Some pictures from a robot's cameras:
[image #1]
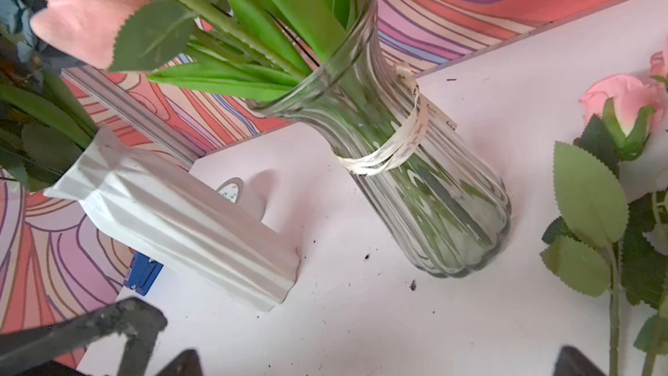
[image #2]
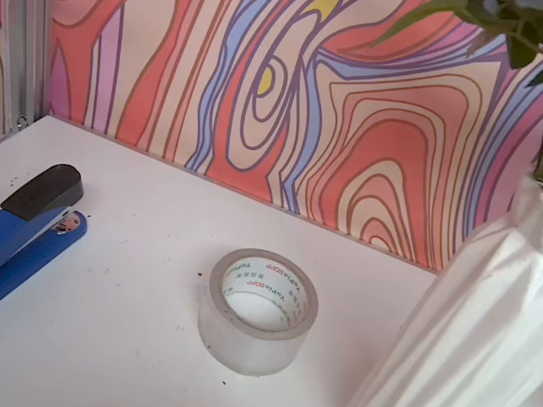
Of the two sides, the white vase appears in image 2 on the right.
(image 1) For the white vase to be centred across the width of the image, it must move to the right.
